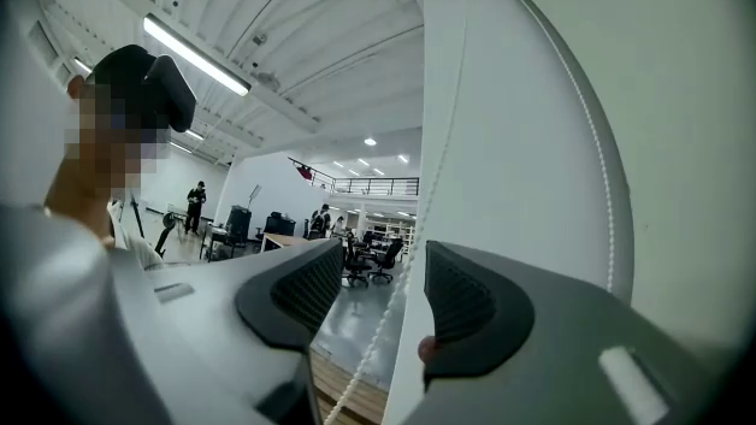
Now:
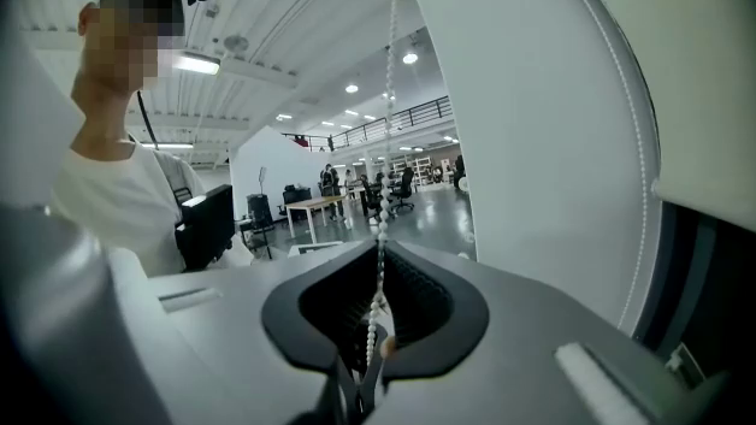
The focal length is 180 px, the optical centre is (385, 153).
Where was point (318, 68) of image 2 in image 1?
[340, 124]
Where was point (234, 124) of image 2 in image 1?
[247, 138]
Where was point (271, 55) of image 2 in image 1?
[301, 98]
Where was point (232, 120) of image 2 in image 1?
[248, 134]
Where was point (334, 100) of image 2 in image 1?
[350, 146]
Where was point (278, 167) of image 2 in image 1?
[273, 191]
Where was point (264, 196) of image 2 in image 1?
[248, 213]
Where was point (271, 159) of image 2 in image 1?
[270, 180]
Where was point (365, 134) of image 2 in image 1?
[369, 187]
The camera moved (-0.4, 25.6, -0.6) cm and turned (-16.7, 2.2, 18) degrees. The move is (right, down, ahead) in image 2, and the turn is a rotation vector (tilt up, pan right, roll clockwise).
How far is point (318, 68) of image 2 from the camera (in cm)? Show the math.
Same point in image 1: (340, 124)
Lens distortion: too large to triangulate
Estimated depth ≈ 186.7 cm
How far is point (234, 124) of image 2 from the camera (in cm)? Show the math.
Same point in image 1: (247, 138)
Lens distortion: too large to triangulate
Estimated depth ≈ 266.4 cm
